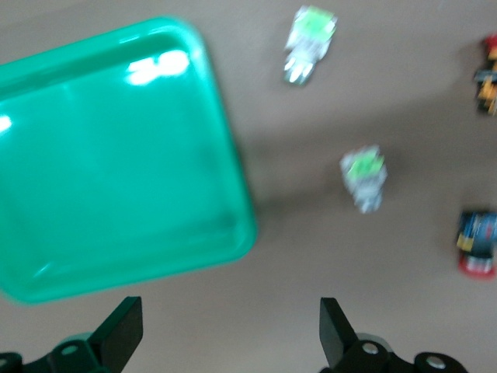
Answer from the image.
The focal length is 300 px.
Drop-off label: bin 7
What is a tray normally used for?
It is used for holding or carrying items.
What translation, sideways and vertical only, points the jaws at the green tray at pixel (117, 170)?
Left 14.7 cm, up 6.8 cm.
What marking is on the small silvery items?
Bright green patches
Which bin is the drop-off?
The drop-off is bin 7.
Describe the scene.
A shiny green tray lies on a plain greyish-beige surface, with two small silvery items with bright green patches to its right. Two dark, colourful objects are partly cut off at the right edge. Black gripper fingers show at the bottom of the view.
